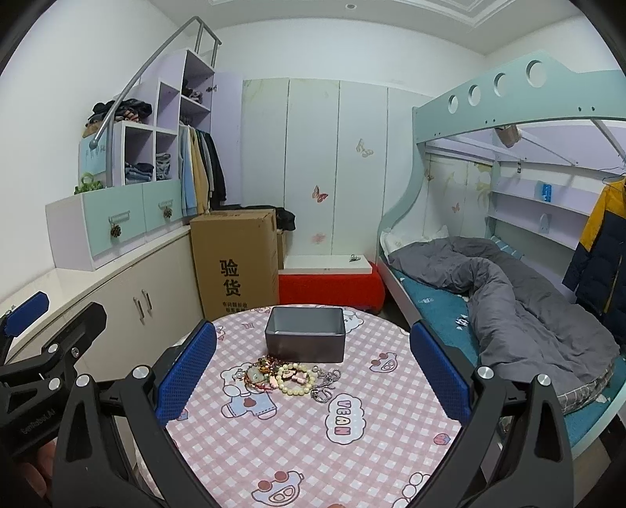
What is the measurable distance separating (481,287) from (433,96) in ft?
5.530

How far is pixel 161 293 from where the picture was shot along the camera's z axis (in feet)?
3.141

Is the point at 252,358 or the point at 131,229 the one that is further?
the point at 131,229

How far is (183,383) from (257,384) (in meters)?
0.340

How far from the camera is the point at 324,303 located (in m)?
1.749

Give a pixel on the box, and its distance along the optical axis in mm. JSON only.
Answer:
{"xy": [305, 336], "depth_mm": 404}

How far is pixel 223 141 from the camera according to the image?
1625 mm

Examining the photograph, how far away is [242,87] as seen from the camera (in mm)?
1557

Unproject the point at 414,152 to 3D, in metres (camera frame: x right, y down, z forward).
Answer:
(0.836, -0.832, 1.718)

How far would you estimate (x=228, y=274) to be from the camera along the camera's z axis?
1.287 m

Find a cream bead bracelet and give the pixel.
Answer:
(295, 379)

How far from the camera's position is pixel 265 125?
167.8 cm

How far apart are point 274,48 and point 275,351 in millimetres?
2184

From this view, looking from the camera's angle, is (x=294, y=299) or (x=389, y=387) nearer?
(x=389, y=387)

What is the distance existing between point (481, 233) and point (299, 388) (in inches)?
91.91

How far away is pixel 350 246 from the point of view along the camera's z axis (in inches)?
78.55

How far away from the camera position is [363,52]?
4.840 feet

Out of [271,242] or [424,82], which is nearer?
[271,242]

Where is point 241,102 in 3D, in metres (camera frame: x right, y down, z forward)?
(-0.560, -1.216, 1.596)
